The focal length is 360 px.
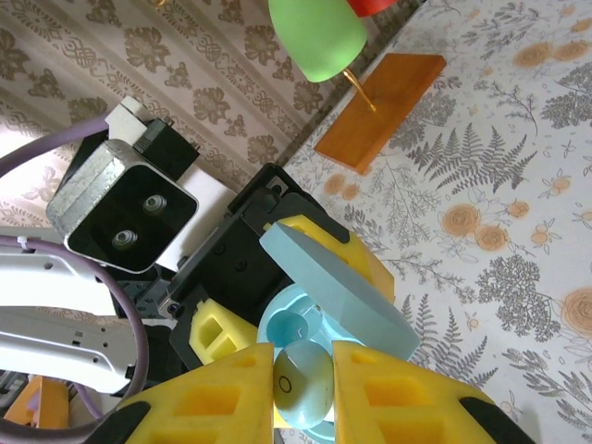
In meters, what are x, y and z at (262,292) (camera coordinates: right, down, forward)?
(-0.019, 0.036, 0.185)

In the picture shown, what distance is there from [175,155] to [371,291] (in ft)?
0.324

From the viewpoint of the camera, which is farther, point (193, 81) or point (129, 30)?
point (193, 81)

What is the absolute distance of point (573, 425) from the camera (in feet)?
0.871

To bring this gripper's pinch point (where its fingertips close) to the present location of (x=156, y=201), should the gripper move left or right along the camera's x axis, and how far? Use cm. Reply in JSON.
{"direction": "left", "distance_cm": 5.5}

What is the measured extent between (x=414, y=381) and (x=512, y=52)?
54.2 centimetres

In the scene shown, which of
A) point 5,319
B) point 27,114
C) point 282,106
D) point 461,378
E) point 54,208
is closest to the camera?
point 54,208

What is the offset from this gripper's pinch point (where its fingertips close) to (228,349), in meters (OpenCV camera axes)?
(-0.029, 0.015, 0.051)

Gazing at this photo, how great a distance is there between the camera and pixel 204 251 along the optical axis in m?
0.170

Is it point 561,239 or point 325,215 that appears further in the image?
point 561,239

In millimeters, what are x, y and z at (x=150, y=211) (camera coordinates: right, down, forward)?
(-57, -4, 138)

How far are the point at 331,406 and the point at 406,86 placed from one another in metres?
0.551

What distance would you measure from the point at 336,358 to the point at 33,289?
0.285 metres

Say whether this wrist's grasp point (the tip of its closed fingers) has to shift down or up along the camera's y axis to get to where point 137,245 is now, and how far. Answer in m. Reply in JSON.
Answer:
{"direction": "up", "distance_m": 0.026}

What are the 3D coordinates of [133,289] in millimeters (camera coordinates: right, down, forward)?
(-121, 49, 263)

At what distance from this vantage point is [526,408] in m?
0.287

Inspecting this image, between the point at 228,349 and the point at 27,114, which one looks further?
the point at 27,114

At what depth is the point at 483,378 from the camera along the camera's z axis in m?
0.316

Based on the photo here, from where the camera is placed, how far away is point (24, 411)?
80.0 centimetres

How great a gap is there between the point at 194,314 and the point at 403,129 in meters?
0.462

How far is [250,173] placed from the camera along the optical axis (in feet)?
2.471

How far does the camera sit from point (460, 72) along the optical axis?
514 mm

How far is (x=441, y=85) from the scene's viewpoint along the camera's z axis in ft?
1.726

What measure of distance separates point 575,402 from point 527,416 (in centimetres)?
3.6

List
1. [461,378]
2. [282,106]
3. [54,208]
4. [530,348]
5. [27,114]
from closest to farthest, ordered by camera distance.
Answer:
[54,208] → [530,348] → [461,378] → [27,114] → [282,106]

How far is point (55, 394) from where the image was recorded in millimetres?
754

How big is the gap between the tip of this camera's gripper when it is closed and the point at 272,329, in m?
0.046
